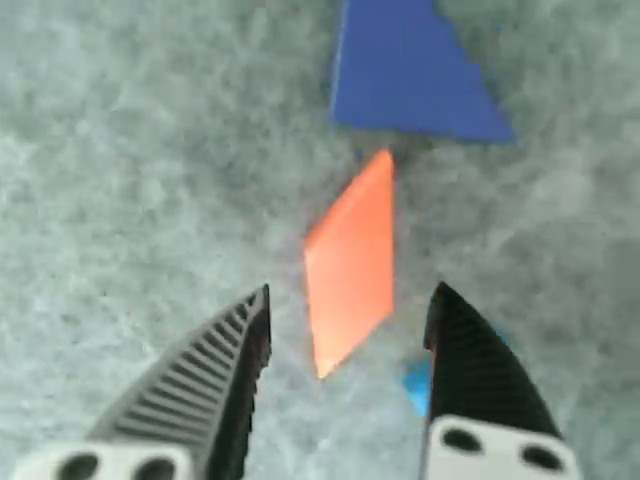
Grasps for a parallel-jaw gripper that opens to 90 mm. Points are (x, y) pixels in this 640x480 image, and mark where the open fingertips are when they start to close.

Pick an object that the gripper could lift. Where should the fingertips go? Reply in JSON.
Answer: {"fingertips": [[270, 276], [426, 269]]}

